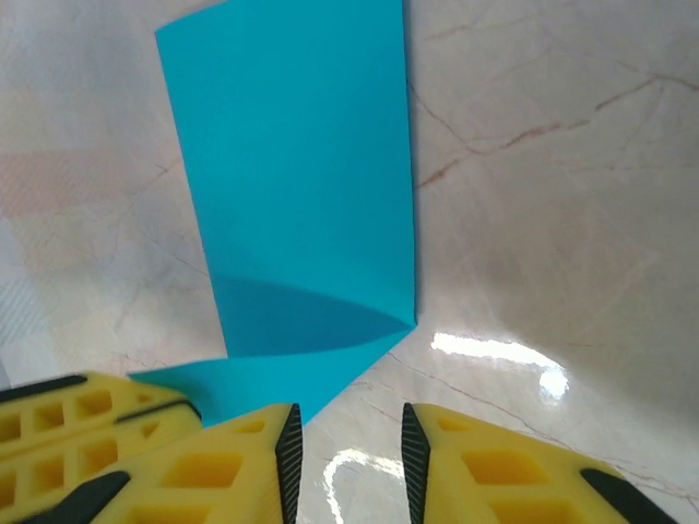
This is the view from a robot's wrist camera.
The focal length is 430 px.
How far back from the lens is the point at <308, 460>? ~17.8 cm
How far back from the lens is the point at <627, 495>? ~5.6 cm
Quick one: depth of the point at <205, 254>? ~18.1 cm
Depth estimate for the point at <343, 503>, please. ~17.2 cm
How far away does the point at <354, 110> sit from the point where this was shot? ~11.5 cm
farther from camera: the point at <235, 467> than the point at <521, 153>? No
